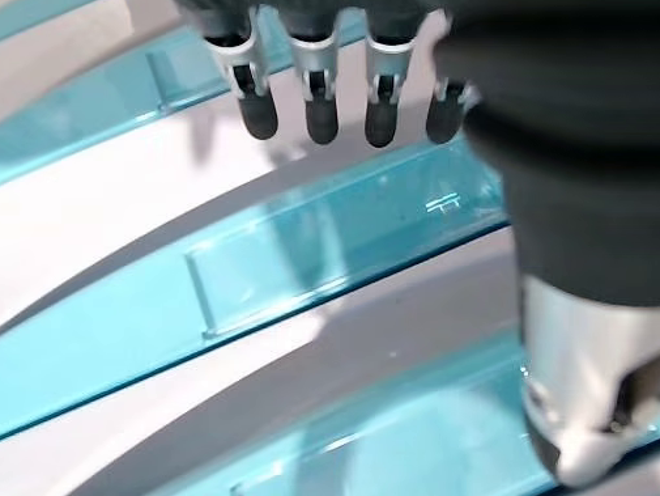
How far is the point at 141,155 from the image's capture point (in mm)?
203

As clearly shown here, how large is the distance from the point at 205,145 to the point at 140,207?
42 millimetres

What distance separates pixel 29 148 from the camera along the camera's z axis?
0.217 meters

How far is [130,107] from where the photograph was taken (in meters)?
0.212

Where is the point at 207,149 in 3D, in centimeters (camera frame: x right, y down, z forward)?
(-5.7, -4.5, 19.7)

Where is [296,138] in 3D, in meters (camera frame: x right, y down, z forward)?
(-0.015, -0.050, 0.190)

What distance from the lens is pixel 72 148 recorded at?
0.694ft

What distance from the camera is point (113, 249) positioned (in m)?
0.189

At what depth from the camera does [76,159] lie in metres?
0.210

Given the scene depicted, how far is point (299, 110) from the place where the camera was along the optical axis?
0.637 feet

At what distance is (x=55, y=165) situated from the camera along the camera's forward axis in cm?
21.2

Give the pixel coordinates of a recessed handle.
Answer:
(327, 245)
